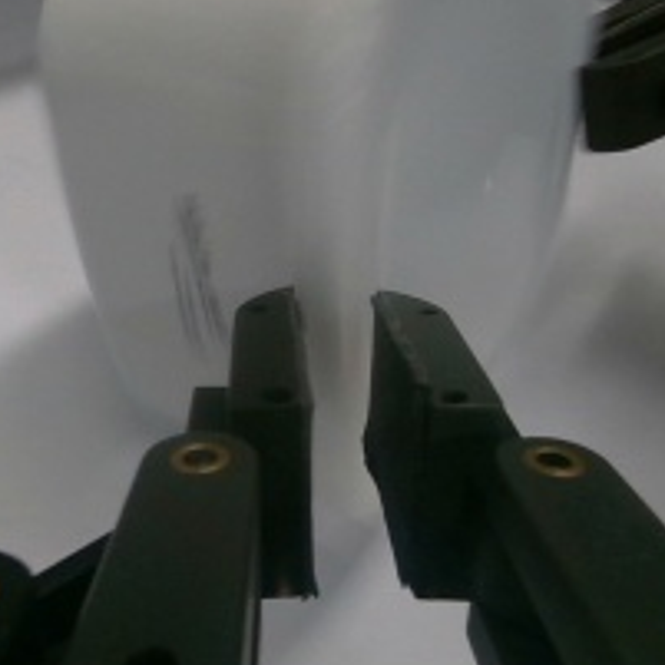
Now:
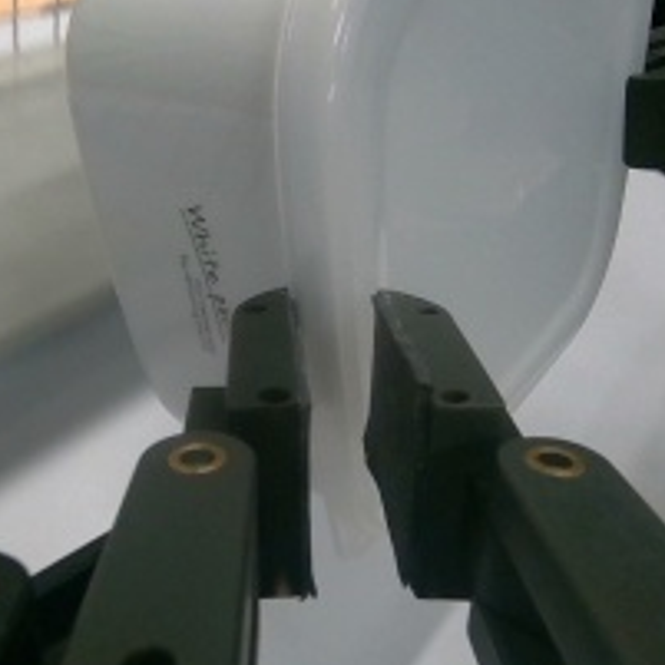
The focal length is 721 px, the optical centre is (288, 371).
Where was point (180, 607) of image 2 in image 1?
on the gripper
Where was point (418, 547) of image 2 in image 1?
on the gripper
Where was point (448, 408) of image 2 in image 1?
on the gripper
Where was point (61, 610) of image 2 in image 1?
on the gripper
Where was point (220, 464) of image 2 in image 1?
on the gripper
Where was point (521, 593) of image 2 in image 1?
on the gripper
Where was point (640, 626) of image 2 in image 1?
on the gripper
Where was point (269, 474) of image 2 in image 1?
on the gripper
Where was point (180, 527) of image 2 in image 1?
on the gripper
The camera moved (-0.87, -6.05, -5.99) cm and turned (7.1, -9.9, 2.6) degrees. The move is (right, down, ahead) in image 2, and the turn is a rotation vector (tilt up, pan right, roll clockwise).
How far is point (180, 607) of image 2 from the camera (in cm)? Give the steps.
In image 1: it moves with the camera, so can't triangulate
Depth by eye ~ 5.7 cm
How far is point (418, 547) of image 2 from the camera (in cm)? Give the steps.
In image 1: it moves with the camera, so can't triangulate
Depth by eye ~ 8.8 cm
